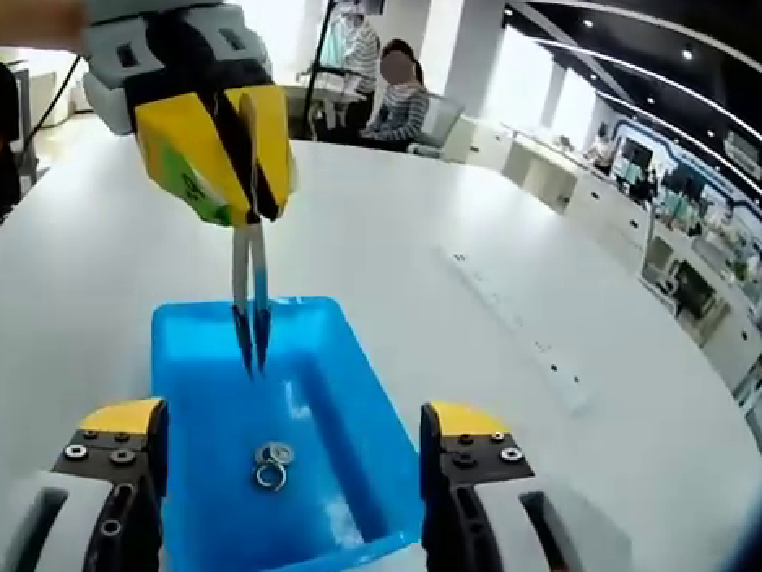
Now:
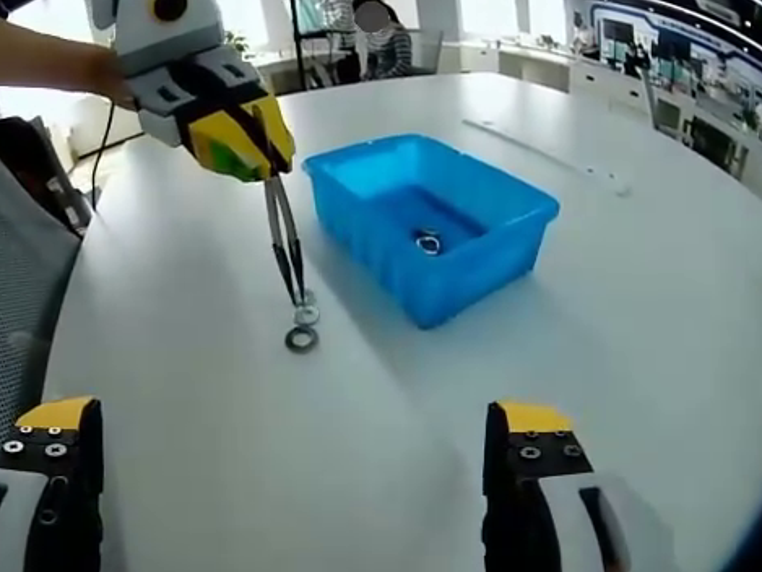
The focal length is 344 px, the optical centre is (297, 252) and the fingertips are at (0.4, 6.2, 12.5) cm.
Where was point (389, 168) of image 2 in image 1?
[283, 332]
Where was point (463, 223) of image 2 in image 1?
[336, 453]
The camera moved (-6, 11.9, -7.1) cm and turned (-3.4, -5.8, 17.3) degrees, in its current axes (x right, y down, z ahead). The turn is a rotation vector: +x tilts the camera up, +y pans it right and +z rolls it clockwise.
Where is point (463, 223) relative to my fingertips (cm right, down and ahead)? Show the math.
Match in image 1: (336, 453)
Lens distortion: too large to triangulate
Estimated depth ≈ 25.7 cm
Right of the camera ≈ 13.6 cm
Down from the camera ≈ -2.4 cm
From the fingertips = (right, down, depth) - fingertips = (13.6, -2.4, 25.7) - (0.4, 6.2, 12.5) = (13.2, -8.6, 13.2) cm
Would closing now pinch that exact spot? no
